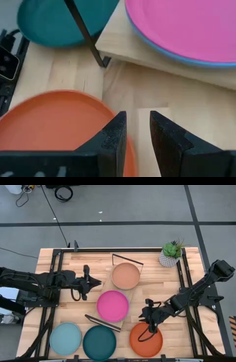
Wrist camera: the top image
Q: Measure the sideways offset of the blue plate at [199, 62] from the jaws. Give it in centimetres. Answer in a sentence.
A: Laterally, the blue plate at [199, 62] lies away from the gripper tips by 5.8 centimetres right.
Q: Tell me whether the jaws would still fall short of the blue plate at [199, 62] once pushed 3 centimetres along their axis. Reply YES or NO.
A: YES
